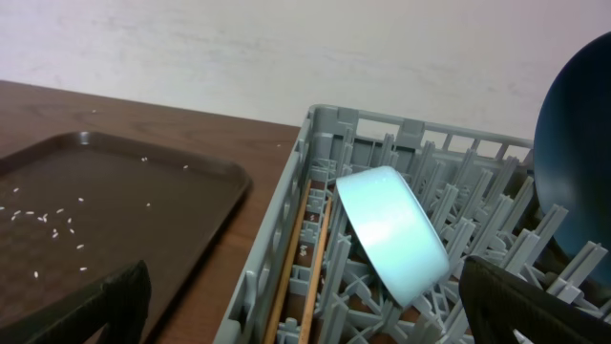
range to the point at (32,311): 9.4 in
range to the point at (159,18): 21.6 in
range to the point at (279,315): 9.5 in
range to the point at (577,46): 19.8 in
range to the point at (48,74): 24.5 in
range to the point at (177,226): 13.3 in
